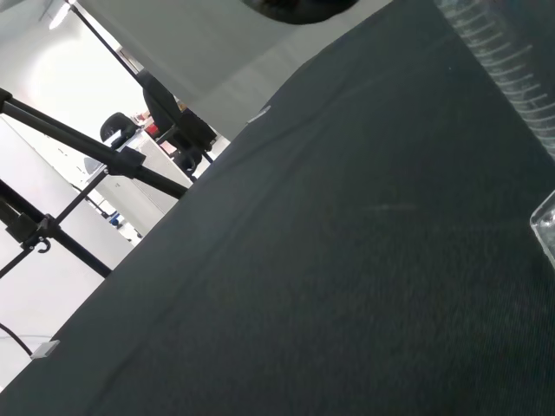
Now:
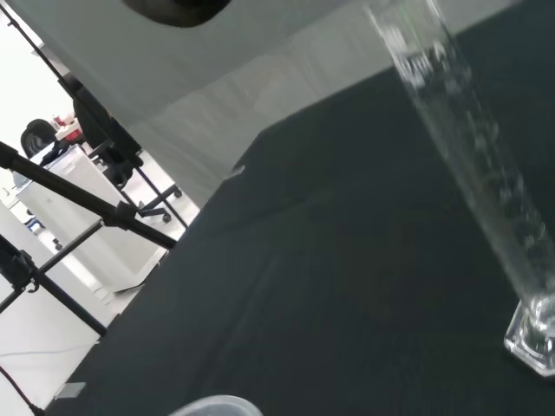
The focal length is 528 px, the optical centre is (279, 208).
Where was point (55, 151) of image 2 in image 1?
[123, 136]
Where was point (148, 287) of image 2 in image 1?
[149, 237]
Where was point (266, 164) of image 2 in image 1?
[291, 97]
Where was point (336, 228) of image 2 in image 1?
[345, 136]
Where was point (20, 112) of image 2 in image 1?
[101, 108]
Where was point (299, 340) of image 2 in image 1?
[271, 267]
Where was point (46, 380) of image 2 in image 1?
hidden
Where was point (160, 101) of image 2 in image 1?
[215, 74]
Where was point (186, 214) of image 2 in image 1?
hidden
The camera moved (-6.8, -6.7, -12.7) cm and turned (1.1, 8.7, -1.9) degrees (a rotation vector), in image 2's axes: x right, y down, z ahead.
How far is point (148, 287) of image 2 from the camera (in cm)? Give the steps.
In image 1: (149, 237)
Lens distortion: small
Without the rotation = (149, 237) rotated by (-1.1, -8.7, 1.9) degrees = (59, 243)
Parallax in x = 59 - 148 = -89 px
Pixels from centre = 59 - 279 = -220 px
Depth = (focal length * move right - pixels from centre * move ahead) / parallax = (528 * (-6.8) - (-220) * (-12.7)) / (-89) = (-3590.4 - 2794) / (-89) = -6384.4 / (-89) = 71.7 cm
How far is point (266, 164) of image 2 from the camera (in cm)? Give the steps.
In image 1: (291, 97)
Lens distortion: small
Without the rotation = (291, 97) rotated by (-1.1, -8.7, 1.9) degrees = (214, 106)
Parallax in y = 106 - 164 = -58 px
Pixels from centre = 106 - 208 = -102 px
Depth = (focal length * move down - pixels from centre * move ahead) / parallax = (528 * (-6.7) - (-102) * (-12.7)) / (-58) = (-3537.6 - 1295.4) / (-58) = -4833 / (-58) = 83.3 cm
